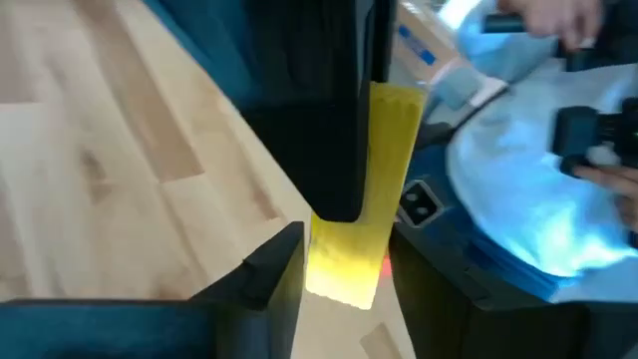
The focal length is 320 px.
<question>I need to know: is the spot at 385,91 nearer the camera than the spot at 130,118 is? (Y/N)</question>
<answer>Y.</answer>
<question>Which has the larger depth value, the spot at 312,334 or the spot at 445,265?</question>
<answer>The spot at 312,334.</answer>
<question>I want to know how far the spot at 124,113 is from the camera.</question>
<answer>Approximately 291 mm.</answer>
<question>Tell me how far into the scene the spot at 444,318 sits, measured from the camera.</question>
<answer>Approximately 71 mm.</answer>
<question>What distance separates the spot at 125,30 from the camera?</question>
<answer>Approximately 353 mm.</answer>
<question>I'd like to know the distance between the spot at 125,30 and the spot at 124,113.</question>
<answer>Approximately 128 mm.</answer>
<question>How much is the distance from the spot at 445,265 to the spot at 444,318?</question>
<answer>Approximately 11 mm.</answer>
